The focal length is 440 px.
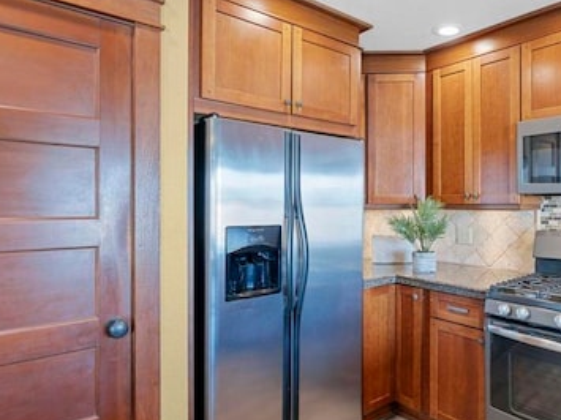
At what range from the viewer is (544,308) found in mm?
1865

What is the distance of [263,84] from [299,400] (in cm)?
162

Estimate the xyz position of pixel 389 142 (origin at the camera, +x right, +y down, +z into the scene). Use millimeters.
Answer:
(794, -482, 3046)

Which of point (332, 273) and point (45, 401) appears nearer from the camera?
point (45, 401)

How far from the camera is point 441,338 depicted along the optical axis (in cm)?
247

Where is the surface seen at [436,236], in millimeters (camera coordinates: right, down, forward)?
(1059, 176, 2803)

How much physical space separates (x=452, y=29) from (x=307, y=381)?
7.40 feet

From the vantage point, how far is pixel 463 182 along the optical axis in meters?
2.74

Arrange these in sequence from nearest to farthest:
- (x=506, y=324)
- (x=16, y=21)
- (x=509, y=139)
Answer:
1. (x=16, y=21)
2. (x=506, y=324)
3. (x=509, y=139)

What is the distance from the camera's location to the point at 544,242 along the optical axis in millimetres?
2449

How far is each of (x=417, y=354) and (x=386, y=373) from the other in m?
0.27

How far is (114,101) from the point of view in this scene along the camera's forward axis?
1.81m

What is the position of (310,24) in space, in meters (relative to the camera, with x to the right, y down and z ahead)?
(0.18, -1.03, 2.43)

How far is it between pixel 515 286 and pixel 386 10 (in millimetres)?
1679

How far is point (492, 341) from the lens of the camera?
2.10 m

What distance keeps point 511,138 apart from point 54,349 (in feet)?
8.15

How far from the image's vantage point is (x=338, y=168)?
235 centimetres

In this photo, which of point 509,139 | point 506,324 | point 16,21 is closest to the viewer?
point 16,21

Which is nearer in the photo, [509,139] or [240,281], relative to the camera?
[240,281]

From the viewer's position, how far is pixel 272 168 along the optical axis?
2.12 meters

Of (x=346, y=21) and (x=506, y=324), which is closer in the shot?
(x=506, y=324)

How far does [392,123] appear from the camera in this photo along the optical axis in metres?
3.05

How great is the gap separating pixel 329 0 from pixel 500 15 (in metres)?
1.01
